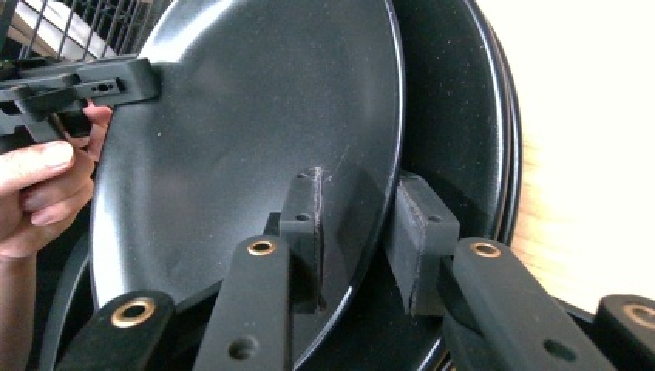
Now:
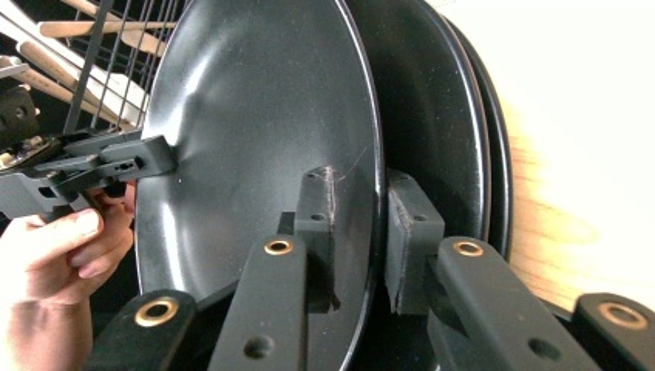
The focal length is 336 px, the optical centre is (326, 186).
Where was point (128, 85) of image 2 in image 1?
[71, 19]
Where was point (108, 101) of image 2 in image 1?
[43, 32]
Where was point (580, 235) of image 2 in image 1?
[562, 215]
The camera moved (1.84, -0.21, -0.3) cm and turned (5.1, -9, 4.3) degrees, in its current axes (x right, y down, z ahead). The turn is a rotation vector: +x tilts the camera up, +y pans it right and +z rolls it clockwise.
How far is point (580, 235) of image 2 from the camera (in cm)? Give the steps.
Same point in image 1: (562, 215)
Lens distortion: small
With the camera's turn undone = (562, 215) rotated by (-5.1, 9, -4.3) degrees = (658, 229)
Parallax in x = 658 - 580 = 78 px
Pixels from centre = 658 - 326 = 332 px
Depth = (focal length × move right - pixels from centre × move ahead) / parallax = (336 × 1.84 - 332 × (-0.3)) / 78 = (618.24 - (-99.6)) / 78 = 717.84 / 78 = 9.2 cm
